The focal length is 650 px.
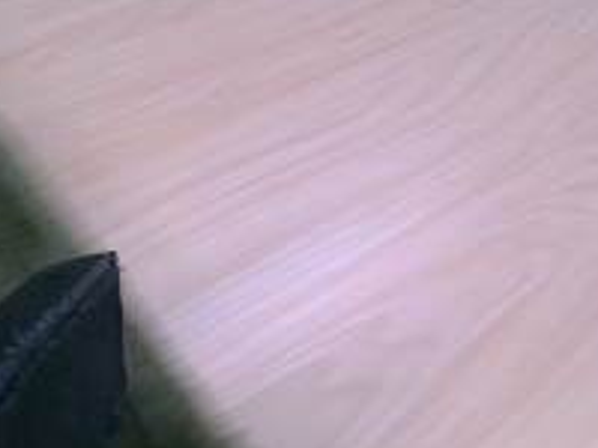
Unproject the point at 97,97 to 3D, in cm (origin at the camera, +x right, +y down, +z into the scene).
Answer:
(-11.0, -6.9, 36.0)

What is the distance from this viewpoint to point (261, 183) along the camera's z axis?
1.120 ft

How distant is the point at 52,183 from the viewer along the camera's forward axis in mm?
322

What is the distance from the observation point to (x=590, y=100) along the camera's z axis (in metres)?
0.43

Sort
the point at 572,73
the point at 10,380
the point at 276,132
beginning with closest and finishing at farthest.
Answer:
1. the point at 10,380
2. the point at 276,132
3. the point at 572,73

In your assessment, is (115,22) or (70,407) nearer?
(70,407)

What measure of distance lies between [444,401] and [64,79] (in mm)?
263

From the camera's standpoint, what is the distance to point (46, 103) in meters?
0.35

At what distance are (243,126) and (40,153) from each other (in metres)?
0.11

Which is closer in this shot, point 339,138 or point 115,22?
point 339,138

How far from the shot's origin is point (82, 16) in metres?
0.40

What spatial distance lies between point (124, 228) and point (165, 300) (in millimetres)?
44

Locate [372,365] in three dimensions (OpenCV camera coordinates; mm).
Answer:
(33, 64, 288)

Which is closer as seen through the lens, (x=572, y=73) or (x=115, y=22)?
(x=115, y=22)

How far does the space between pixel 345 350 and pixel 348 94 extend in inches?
6.71

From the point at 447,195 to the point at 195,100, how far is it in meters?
0.15

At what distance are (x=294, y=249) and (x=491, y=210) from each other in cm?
11.6

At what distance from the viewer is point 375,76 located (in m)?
0.41

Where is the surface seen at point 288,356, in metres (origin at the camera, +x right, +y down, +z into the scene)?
(-0.004, 0.059, 0.284)

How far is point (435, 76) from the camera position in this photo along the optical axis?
16.45 inches

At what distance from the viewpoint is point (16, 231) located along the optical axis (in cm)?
23.7

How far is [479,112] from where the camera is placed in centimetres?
40.5

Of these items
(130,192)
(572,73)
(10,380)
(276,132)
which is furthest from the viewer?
(572,73)
